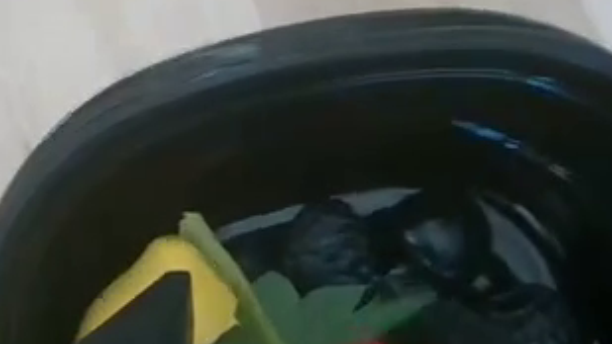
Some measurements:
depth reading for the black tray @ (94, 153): 4.7 inches
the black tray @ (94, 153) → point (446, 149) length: 2.9 inches
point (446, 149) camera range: 5.5 inches
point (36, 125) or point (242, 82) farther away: point (36, 125)
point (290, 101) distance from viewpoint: 4.9 inches
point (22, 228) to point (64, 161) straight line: 0.6 inches
